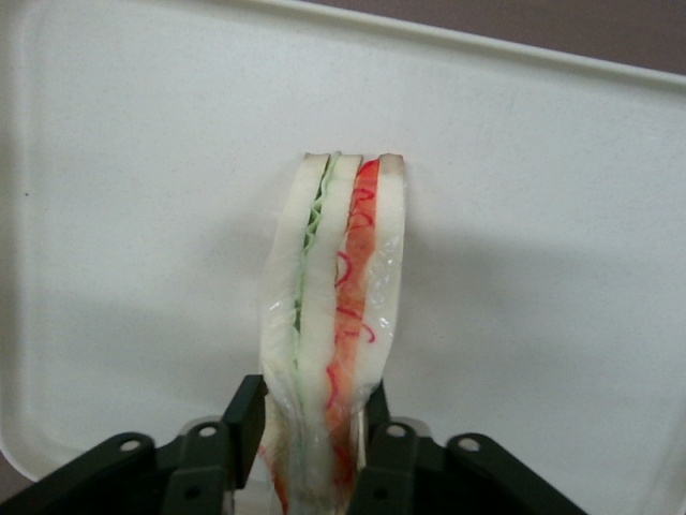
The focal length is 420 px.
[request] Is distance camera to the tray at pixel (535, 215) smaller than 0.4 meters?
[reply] Yes.
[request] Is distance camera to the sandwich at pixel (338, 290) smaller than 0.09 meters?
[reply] No.
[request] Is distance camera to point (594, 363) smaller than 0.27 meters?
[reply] Yes.
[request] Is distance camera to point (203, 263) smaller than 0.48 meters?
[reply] Yes.
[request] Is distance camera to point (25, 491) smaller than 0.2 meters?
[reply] Yes.
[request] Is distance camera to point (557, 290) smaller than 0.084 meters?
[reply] No.
